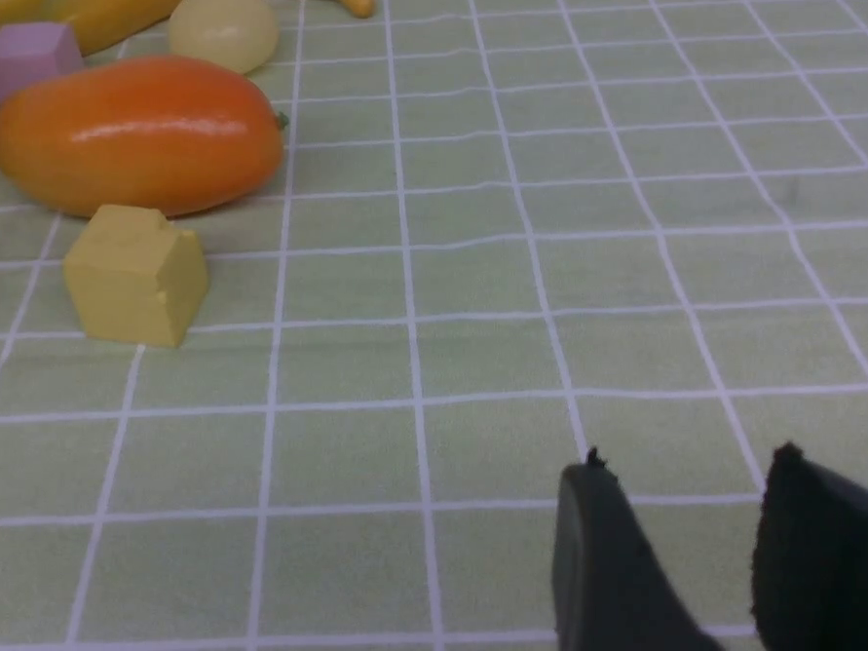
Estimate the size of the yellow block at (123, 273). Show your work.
Actual size ≈ 5.3 cm
Opposite edges: (63, 267), (207, 283)
Size in pixels = √((207 - 63)² + (283 - 267)²) = 145 px
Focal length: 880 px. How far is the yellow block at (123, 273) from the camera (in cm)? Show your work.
Depth = focal length × actual size / size in pixels = 880 × 5.3 / 145 = 32.2 cm
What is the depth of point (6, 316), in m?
0.336
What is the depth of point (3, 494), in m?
0.278
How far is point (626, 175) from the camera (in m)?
0.372
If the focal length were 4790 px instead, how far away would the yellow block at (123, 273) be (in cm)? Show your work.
Depth = focal length × actual size / size in pixels = 4790 × 5.3 / 145 = 175.1 cm
